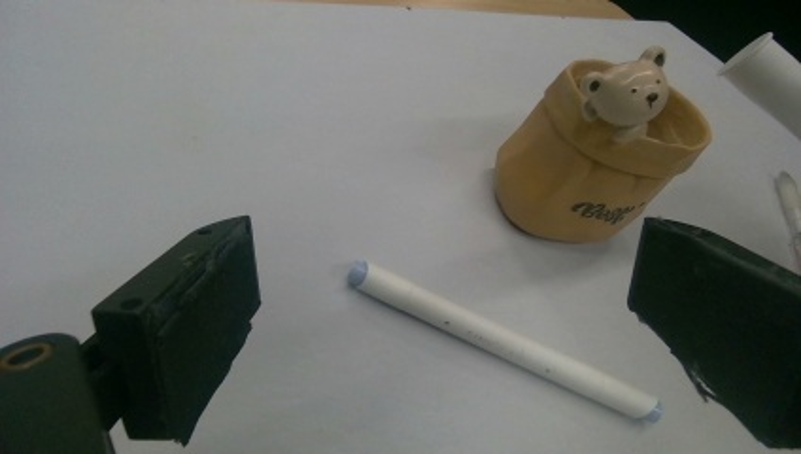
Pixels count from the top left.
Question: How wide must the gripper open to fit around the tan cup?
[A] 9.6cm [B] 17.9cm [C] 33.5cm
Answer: [A] 9.6cm

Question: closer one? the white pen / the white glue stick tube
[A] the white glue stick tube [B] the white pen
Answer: [B] the white pen

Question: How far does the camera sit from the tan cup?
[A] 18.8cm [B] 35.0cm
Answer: [A] 18.8cm

